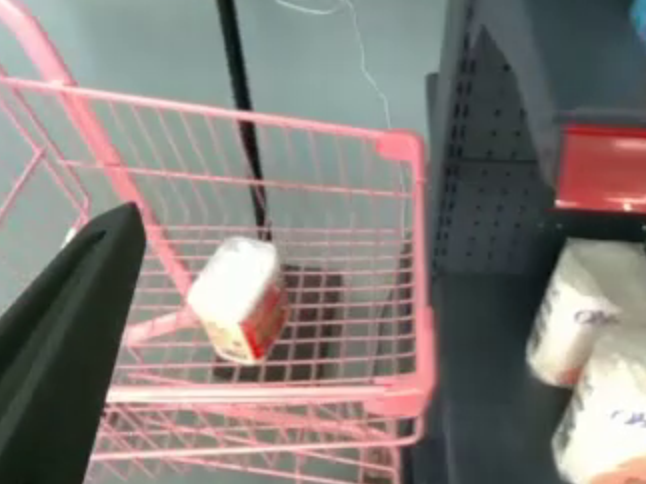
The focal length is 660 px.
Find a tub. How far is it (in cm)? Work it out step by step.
Position in the image: (237, 297)
Edges: (200, 270), (282, 323)
Apparent size = √((282 − 200)² + (323 − 270)²) = 98 px
Physical size ≈ 9.2 cm
Distance from the camera = focal length × physical size ÷ apparent size = 660 × 9.2 ÷ 98 = 62.0 cm
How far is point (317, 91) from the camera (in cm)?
191.4
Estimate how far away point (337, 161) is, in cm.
168.6
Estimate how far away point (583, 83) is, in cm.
32.6
